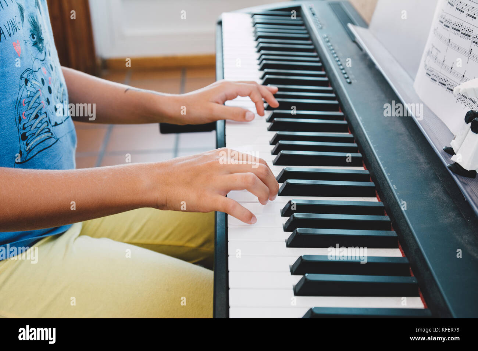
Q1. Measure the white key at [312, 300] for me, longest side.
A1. ~5.9 in

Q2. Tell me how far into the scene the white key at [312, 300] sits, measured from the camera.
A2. ~18.2 in

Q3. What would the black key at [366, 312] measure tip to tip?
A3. ~3.7 in

